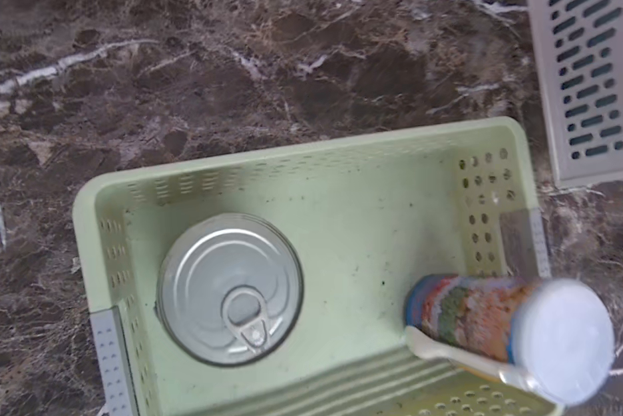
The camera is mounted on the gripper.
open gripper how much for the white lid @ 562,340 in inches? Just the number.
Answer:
2.5
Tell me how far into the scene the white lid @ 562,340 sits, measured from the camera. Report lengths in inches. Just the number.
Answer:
9.8
